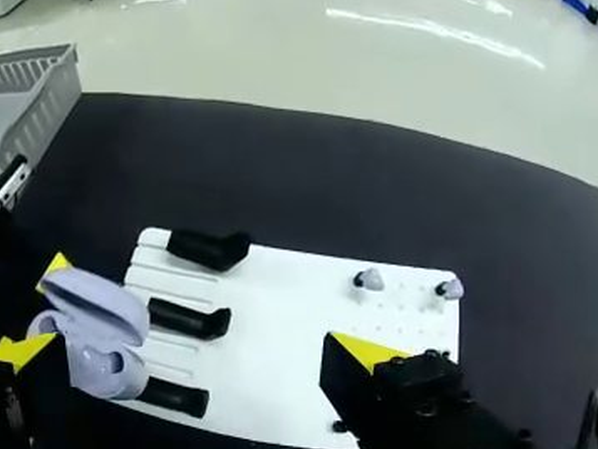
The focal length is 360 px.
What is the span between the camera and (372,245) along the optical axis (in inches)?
12.82

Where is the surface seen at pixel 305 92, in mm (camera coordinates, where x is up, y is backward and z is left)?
(617, -1608, -53)

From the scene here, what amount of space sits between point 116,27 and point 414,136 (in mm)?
2344

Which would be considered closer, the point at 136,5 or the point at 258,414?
the point at 258,414

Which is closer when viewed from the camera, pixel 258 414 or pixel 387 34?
pixel 258 414

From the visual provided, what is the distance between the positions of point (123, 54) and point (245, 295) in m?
2.03

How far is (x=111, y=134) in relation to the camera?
36.4cm

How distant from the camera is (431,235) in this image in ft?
1.11

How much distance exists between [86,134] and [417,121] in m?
1.50

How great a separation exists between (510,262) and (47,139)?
55.5 cm

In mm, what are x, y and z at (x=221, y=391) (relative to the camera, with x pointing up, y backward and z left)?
(-126, -242, 52)

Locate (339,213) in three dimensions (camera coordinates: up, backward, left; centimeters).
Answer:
(1.0, -33.9, -3.9)

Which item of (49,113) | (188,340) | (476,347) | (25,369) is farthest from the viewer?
(49,113)

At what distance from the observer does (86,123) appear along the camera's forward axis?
372 mm

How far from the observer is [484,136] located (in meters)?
1.56

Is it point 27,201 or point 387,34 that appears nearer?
point 27,201

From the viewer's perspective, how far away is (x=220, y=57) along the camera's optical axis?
173.0 centimetres

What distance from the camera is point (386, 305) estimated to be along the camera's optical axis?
29.1cm

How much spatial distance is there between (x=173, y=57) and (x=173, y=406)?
6.308 ft

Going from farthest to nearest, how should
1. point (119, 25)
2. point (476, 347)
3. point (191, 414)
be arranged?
point (119, 25), point (476, 347), point (191, 414)

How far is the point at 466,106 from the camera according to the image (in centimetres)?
167.3

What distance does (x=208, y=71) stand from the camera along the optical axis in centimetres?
166.2

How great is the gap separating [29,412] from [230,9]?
8.195ft
